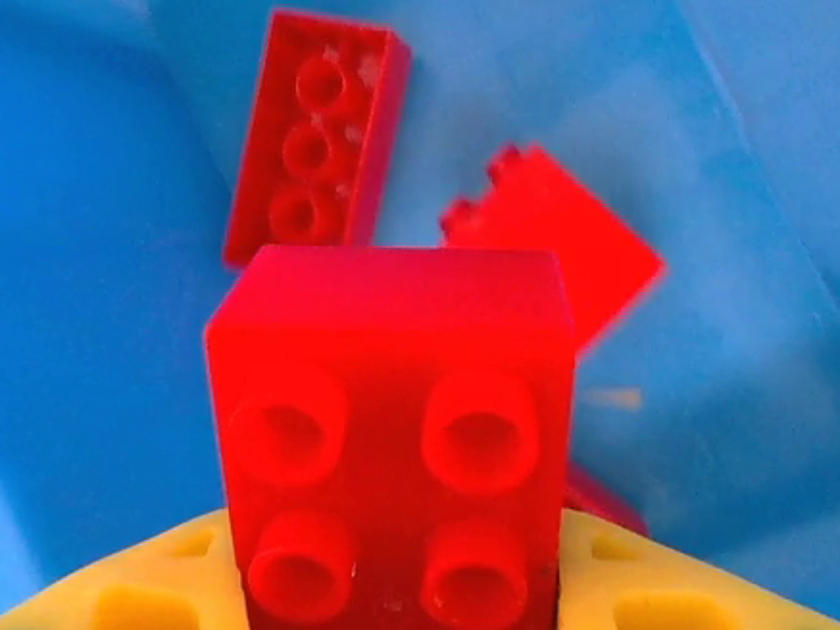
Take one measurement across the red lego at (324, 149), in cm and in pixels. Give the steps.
Physical size ≈ 3.5 cm
Edge pixels: (249, 134), (386, 162)
Size in pixels = √((386 − 249)² + (162 − 134)²) = 140 px
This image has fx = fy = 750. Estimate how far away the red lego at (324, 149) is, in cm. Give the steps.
Depth = focal length × physical size / size in pixels = 750 × 3.5 / 140 = 18.8 cm
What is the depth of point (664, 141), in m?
0.18
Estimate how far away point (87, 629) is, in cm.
6.4
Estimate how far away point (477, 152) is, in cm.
19.6
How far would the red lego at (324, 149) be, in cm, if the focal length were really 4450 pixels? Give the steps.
Depth = focal length × physical size / size in pixels = 4450 × 3.5 / 140 = 111.2 cm
